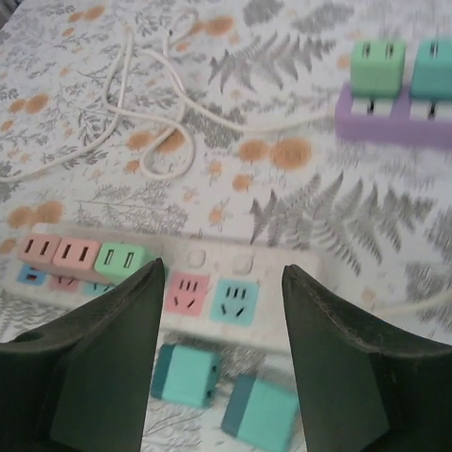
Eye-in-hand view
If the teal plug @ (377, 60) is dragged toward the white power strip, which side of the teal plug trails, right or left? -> Right.
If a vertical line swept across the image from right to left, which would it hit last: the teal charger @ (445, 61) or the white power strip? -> The white power strip.
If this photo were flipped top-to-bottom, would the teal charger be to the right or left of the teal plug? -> Right.
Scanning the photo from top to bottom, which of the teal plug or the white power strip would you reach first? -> The teal plug.
